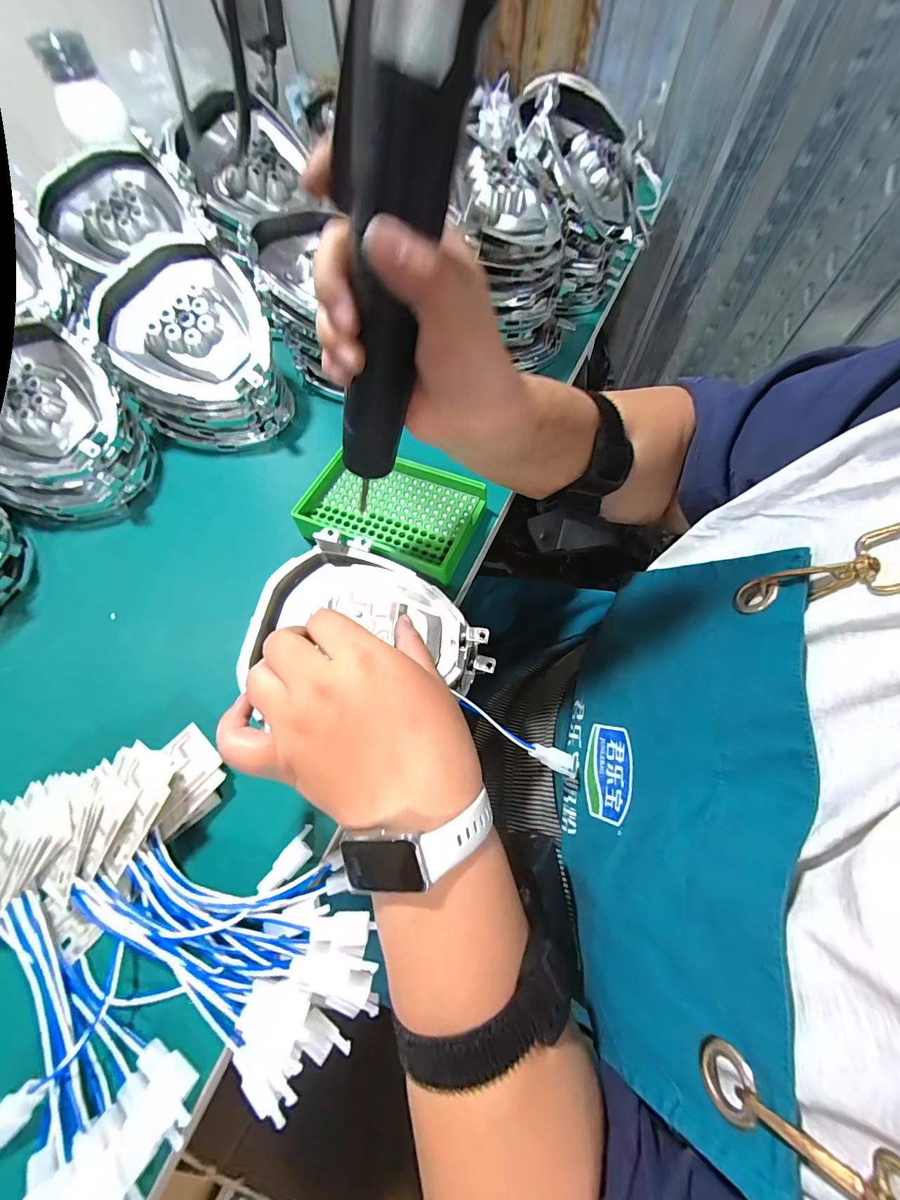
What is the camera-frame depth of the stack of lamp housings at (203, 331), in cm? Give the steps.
Opposite edges: (134, 250), (279, 436)
Physical span across the view ≈ 21.9 cm
Span in the image = √((279 - 134)² + (436 - 250)²) = 236 px
Focal length ≈ 390 px
Depth = focal length × physical span / span in the image = 390 × 21.9 / 236 = 36.2 cm
